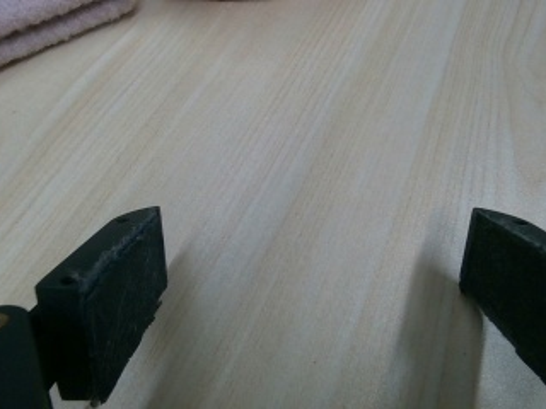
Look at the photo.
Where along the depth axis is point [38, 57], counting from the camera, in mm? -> 145 mm.
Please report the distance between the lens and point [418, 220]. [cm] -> 10.9 cm.
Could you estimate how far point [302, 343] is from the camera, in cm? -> 9.3 cm.
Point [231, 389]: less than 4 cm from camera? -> No.
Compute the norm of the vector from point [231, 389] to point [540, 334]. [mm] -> 67 mm.
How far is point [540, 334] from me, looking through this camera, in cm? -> 6.7 cm.
